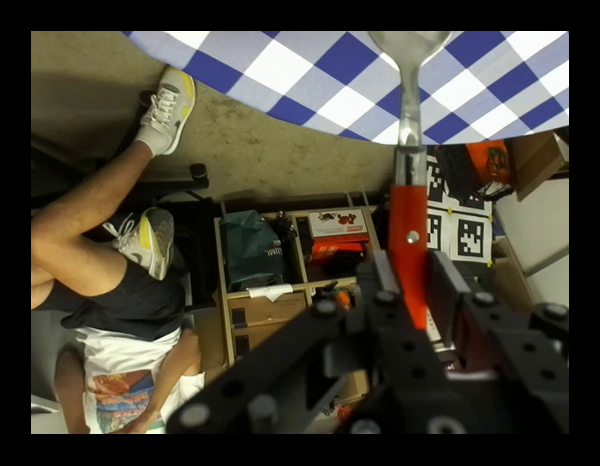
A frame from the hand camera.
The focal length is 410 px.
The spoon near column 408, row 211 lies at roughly 156 mm from the camera.
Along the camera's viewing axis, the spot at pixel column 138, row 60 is 1175 mm out.
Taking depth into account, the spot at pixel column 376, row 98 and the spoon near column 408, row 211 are 276 mm apart.
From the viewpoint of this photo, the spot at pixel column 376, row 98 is 401 mm away.
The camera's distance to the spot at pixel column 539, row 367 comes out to 87 mm.
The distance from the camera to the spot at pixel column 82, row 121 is 1336 mm.
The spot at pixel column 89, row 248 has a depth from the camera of 1022 mm.
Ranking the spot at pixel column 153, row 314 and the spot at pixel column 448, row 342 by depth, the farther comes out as the spot at pixel column 153, row 314.
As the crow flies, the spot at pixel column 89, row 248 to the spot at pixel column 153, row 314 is 301 mm.
